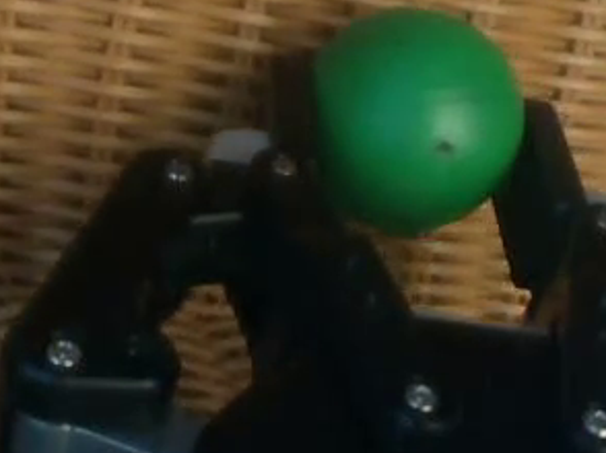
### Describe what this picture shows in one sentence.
A black robotic gripper with visible metal screws is positioned around a round green object in front of a woven wicker surface.

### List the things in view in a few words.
Green ball, black gripper, screws, woven wicker surface

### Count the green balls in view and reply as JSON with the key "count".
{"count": 1}

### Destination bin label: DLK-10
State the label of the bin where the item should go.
The item should go in the bin labelled DLK-10.

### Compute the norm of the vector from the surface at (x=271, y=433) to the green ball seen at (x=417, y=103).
0.087 m

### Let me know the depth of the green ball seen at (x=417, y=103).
0.215 m

